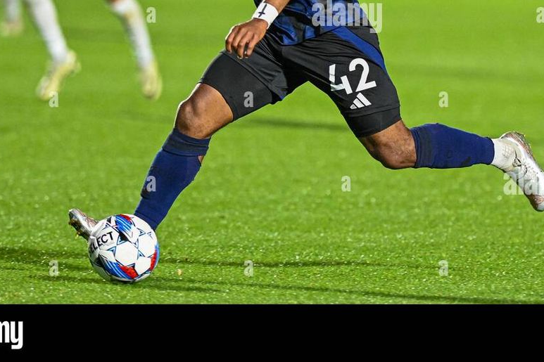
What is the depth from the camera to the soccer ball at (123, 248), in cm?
558.2
